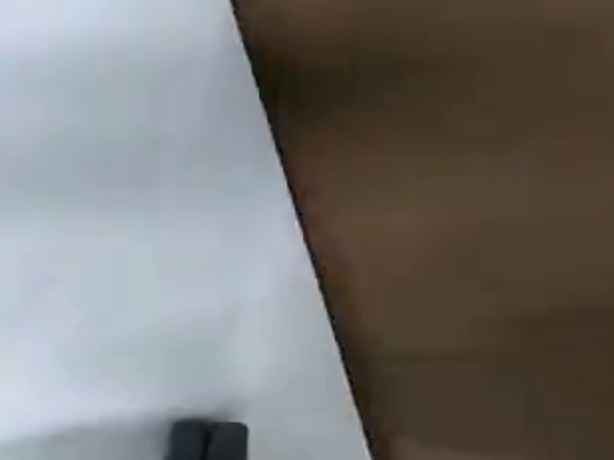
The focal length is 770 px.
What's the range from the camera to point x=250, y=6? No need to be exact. Close to 16 centimeters.
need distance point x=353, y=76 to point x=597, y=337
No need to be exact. I get 7 centimeters.
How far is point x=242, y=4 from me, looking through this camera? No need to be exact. Roughly 16 centimeters.
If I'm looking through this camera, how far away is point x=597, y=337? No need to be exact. Around 15 centimeters.
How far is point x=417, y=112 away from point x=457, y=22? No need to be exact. About 2 centimeters, straight-line.
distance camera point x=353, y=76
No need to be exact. 15 centimeters from the camera.
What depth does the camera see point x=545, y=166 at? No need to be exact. It's roughly 14 centimeters from the lens.
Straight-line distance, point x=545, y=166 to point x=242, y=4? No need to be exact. ~7 centimeters
